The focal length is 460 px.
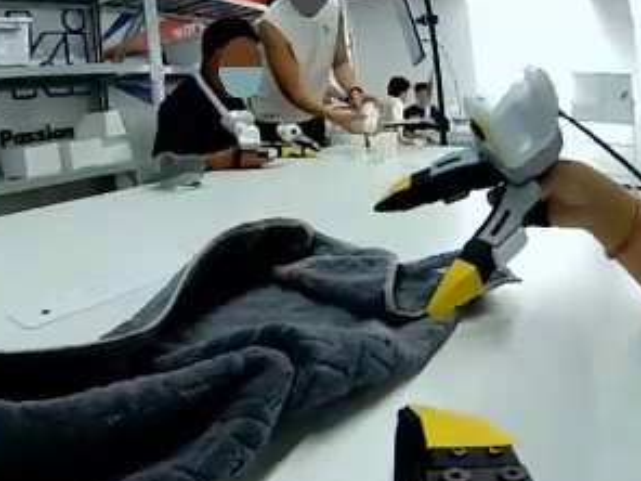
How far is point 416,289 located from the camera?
0.439m

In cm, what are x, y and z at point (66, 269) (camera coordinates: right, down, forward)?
(-31.8, 4.1, 51.4)

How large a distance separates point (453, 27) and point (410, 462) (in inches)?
274.56

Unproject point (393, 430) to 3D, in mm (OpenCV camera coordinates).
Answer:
(49, 109, 254)

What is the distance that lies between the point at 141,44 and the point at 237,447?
3709 millimetres

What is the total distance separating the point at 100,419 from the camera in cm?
19.0

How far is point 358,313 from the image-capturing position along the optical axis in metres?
0.395

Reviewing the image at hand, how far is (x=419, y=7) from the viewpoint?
242.99 inches

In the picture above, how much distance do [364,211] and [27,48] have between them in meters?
2.036

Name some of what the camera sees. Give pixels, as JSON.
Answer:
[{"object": "smooth white table", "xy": [568, 397]}]

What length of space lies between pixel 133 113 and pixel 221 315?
5.933ft

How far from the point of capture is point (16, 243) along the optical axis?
62.8 centimetres

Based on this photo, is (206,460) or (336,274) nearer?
(206,460)

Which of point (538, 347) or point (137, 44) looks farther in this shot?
point (137, 44)

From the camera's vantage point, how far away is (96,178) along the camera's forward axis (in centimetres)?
302.3

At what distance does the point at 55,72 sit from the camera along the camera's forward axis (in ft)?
6.612

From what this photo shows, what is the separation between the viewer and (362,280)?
0.412 m

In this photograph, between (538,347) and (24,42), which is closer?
(538,347)
